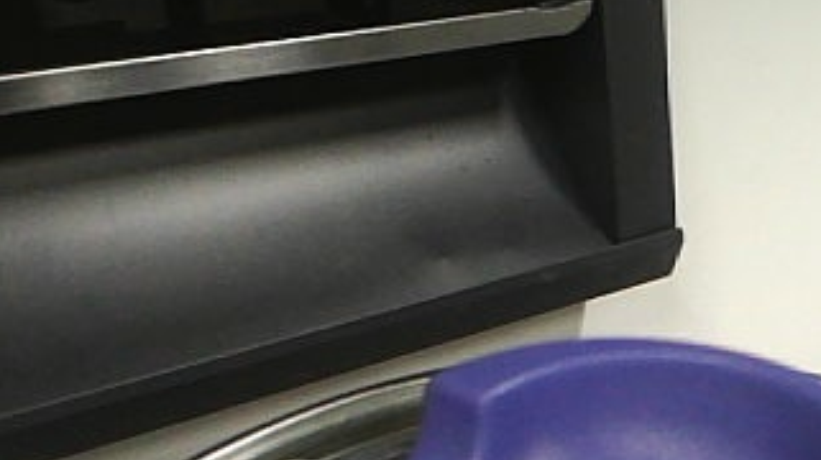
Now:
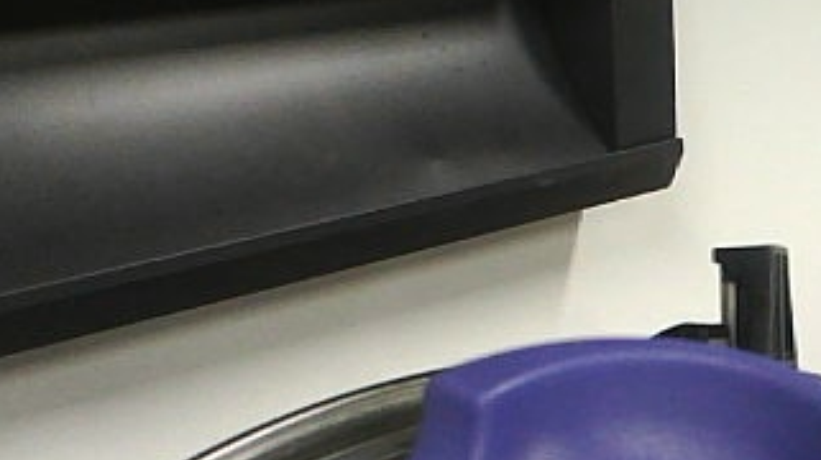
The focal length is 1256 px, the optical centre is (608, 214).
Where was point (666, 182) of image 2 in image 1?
[666, 271]
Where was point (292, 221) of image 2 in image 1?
[306, 324]
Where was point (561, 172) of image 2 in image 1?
[564, 266]
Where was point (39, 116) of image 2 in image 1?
[62, 233]
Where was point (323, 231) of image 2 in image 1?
[336, 334]
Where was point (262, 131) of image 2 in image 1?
[275, 238]
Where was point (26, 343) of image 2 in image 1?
[51, 455]
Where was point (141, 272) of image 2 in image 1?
[161, 382]
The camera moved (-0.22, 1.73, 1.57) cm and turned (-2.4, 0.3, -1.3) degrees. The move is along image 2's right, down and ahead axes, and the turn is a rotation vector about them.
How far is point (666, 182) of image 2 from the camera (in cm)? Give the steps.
In image 1: (666, 271)
Lens distortion: small
Without the rotation = (666, 271) rotated by (2.4, -0.3, 1.3) degrees = (659, 220)
Shift in y = 220 − 182 = 38 px
Pixels from centre = 220 − 214 = 6 px
Depth = (focal length × move down − pixels from centre × move ahead) / shift = (1256 × 1.73 − 6 × 1.57) / 38 = (2172.88 − 9.42) / 38 = 2163.46 / 38 = 56.9 cm
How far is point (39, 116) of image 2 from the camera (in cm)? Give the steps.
In image 1: (62, 233)
Lens distortion: small
Without the rotation = (62, 233) rotated by (2.4, -0.3, 1.3) degrees = (54, 168)
Shift in y = 168 − 116 = 52 px
Pixels from centre = 168 − 214 = -46 px
Depth = (focal length × move down − pixels from centre × move ahead) / shift = (1256 × 1.73 − (-46) × 1.57) / 52 = (2172.88 − (-72.22)) / 52 = 2245.1 / 52 = 43.2 cm
